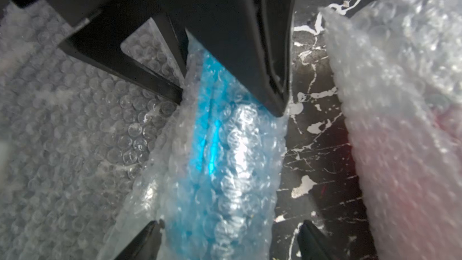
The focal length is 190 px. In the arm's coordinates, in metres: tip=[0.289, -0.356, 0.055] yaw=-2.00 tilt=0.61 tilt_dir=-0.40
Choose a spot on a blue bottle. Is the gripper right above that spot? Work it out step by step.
Blue bottle: at (209, 146)
Where the gripper would land: (231, 230)
Offset right in the picture ≈ -0.011 m
Offset up in the picture ≈ 0.040 m
Picture right, in the arm's axes = (cos(yaw), sin(yaw)) = (cos(-2.00), sin(-2.00)) = (-0.416, -0.909)
Picture up, in the arm's axes = (-sin(yaw), cos(yaw)) = (0.909, -0.416)
Move = offset right × picture right + offset up × picture up = -0.011 × (-0.416, -0.909) + 0.040 × (0.909, -0.416) = (0.041, -0.007) m
Target = tip + move = (0.289, -0.356) + (0.041, -0.007) = (0.330, -0.363) m
Distance to move = √(0.041² + (-0.007)²) = 0.042 m
Lined up (within 0.02 m)? 0.042 ≥ 0.02, so no
